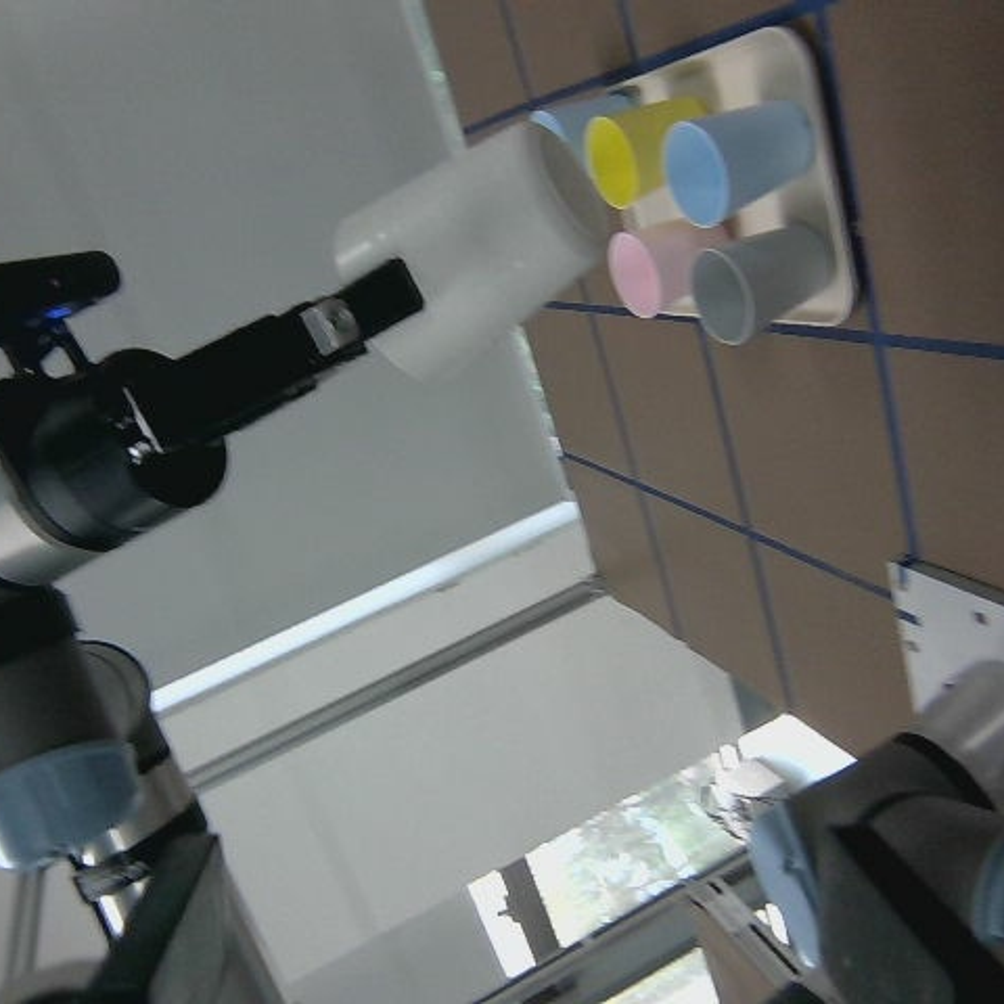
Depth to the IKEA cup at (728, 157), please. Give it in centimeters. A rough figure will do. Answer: I'd estimate 60 centimeters.
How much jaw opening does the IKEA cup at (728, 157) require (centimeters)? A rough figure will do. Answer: It's about 6 centimeters across.
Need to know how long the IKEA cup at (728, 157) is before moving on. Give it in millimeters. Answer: Maybe 93 millimeters.
